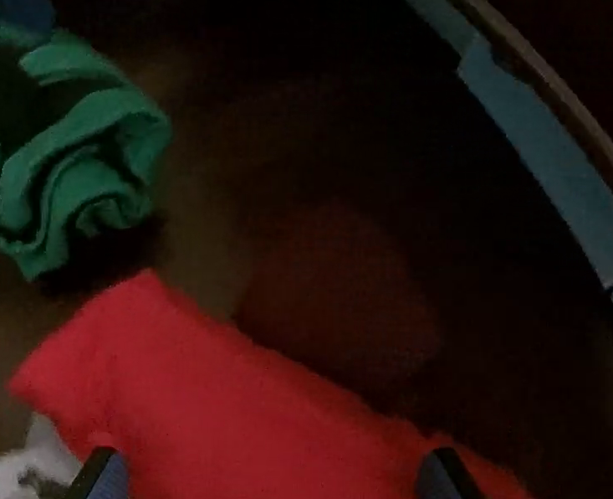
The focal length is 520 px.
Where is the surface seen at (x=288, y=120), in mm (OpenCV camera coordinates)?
(-7, -52, 202)

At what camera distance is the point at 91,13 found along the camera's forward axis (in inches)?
8.33

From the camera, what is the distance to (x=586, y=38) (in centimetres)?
10.8

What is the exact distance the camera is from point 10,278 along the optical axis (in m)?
0.154

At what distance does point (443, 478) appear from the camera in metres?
0.094

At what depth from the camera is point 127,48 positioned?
0.205 metres

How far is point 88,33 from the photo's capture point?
0.205 meters

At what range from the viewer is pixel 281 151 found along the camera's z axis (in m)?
0.194

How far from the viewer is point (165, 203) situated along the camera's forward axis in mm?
175

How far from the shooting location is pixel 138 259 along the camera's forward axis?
16.4 centimetres
